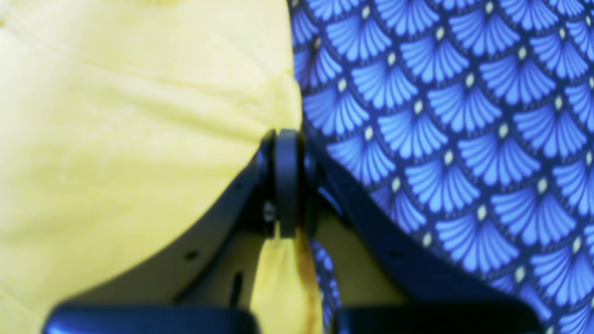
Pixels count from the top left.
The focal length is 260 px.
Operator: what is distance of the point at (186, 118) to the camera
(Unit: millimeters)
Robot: The point at (186, 118) sits about 128 mm away.
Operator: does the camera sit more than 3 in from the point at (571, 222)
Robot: yes
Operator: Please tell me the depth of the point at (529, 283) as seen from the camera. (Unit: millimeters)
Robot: Roughly 113 mm from the viewpoint.
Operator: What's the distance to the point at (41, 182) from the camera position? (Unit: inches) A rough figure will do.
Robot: Its depth is about 5 in.
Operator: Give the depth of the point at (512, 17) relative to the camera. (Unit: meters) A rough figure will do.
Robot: 0.13 m or so.
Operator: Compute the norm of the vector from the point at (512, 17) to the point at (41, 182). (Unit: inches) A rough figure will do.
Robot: That's roughly 10 in.
